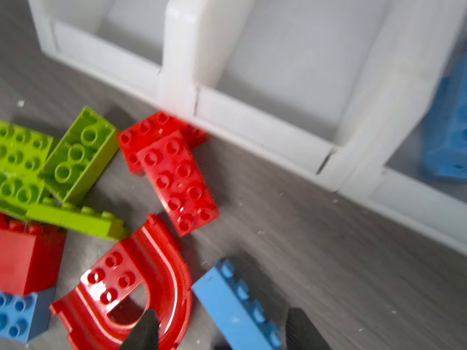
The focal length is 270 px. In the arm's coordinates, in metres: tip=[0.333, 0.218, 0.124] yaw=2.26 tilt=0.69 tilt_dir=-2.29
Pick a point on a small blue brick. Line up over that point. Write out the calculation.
Small blue brick: pixel (13, 317)
Spot straight below the gripper: (243, 273)
Error right in the image ~ -0.162 m
Error up in the image ~ -0.027 m
Image right, in the arm's axes = (cos(yaw), sin(yaw)) = (cos(2.26), sin(2.26)) = (-0.636, 0.772)
Image up, in the arm's axes = (-sin(yaw), cos(yaw)) = (-0.772, -0.636)
Move = error right * image right + error up * image up = -0.162 * (-0.636, 0.772) + (-0.027) * (-0.772, -0.636) = (0.124, -0.108) m
Goal = tip + move = (0.333, 0.218) + (0.124, -0.108) = (0.457, 0.110) m
Length of the move = sqrt(0.124**2 + (-0.108)**2) = 0.164 m
Lined up before moving (within 0.02 m)? 0.164 >= 0.02, so no
